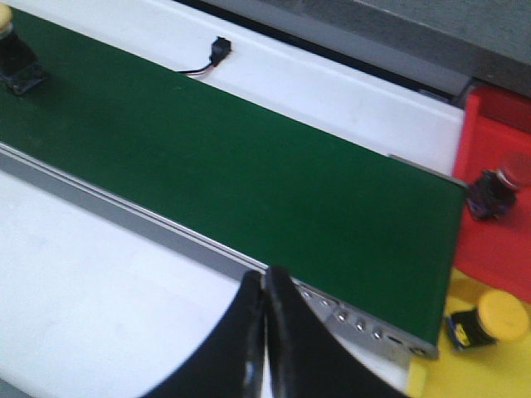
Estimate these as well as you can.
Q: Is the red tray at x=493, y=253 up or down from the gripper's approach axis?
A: down
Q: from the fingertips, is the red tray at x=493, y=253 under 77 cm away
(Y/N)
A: Y
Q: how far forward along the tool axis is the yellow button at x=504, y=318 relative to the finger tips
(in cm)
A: 15.9
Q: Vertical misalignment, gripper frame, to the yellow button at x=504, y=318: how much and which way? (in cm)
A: down 12.9
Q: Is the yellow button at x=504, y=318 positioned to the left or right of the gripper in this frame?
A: right
